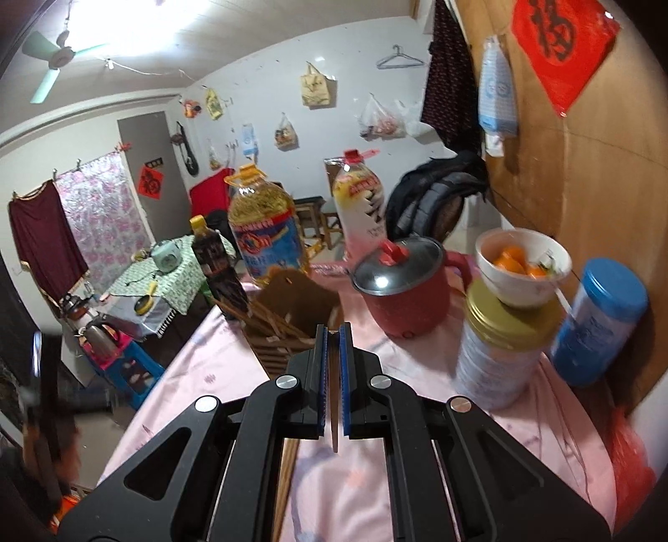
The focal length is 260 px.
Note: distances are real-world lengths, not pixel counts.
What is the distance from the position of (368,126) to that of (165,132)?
2.443 m

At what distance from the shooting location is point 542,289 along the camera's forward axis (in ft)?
0.616

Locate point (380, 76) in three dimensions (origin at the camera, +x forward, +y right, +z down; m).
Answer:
(1.839, 0.420, -1.735)

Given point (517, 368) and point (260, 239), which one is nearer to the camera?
point (517, 368)

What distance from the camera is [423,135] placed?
6.790 ft

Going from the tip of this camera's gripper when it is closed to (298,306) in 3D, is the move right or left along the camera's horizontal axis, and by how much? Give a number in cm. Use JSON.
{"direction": "left", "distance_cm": 5.6}

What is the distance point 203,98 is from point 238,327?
294.3cm

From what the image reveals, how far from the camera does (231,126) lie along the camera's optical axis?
2.380 meters

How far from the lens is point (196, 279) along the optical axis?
1.704 metres

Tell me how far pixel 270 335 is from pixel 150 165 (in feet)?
9.828

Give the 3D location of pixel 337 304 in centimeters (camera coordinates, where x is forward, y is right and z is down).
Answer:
(37.0, 0.3, 5.5)

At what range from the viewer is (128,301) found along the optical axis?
1.419 meters

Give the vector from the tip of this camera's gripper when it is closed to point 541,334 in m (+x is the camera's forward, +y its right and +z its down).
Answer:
(0.073, 0.221, 0.037)

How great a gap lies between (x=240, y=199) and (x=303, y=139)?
6.895 ft

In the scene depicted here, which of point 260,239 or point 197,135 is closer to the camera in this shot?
point 260,239

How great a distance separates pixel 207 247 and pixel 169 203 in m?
2.720

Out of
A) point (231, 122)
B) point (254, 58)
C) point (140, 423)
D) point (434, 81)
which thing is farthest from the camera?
point (231, 122)

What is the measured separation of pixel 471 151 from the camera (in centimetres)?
96.7

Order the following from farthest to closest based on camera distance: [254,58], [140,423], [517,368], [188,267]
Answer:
[254,58], [188,267], [140,423], [517,368]

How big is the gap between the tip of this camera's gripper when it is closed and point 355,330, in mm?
389

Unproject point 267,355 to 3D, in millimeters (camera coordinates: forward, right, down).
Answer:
(386, -108, 142)

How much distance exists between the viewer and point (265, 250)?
0.580 m

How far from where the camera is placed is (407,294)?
376 millimetres

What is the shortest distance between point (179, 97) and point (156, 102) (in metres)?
0.301

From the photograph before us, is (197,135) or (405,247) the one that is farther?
(197,135)

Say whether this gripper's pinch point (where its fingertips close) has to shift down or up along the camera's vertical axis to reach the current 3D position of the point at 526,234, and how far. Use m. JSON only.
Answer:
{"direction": "up", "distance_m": 0.078}

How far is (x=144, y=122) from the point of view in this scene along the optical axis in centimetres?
200.7
